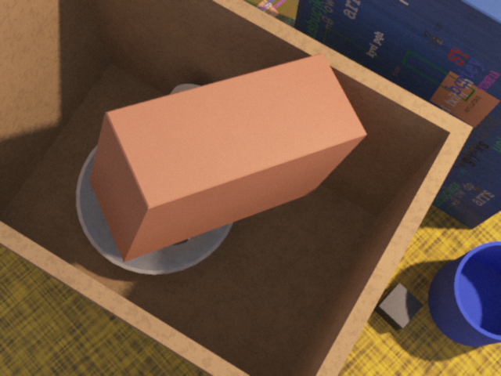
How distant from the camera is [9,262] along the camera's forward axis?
619 mm

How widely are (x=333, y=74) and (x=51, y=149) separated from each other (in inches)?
12.24

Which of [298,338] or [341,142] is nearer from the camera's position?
[341,142]

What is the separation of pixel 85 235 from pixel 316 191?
20.5 centimetres

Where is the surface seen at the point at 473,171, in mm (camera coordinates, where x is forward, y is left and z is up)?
(541, -167, 13)

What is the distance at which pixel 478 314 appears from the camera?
0.61 m

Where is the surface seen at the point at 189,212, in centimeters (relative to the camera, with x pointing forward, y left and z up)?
(40.8, 3.5, -1.4)

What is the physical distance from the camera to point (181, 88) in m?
0.56

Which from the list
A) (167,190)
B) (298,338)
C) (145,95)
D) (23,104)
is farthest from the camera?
(145,95)

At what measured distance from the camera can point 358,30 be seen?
0.47 metres

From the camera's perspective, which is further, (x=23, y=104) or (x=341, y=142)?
(x=23, y=104)

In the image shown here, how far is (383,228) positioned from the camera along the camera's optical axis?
1.665 feet

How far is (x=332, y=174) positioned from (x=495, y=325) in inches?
7.46

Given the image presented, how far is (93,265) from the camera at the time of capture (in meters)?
0.62

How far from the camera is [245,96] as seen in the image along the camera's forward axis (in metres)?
0.41

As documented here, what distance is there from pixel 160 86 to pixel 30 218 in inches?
6.37

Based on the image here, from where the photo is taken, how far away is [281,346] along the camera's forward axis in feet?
1.98
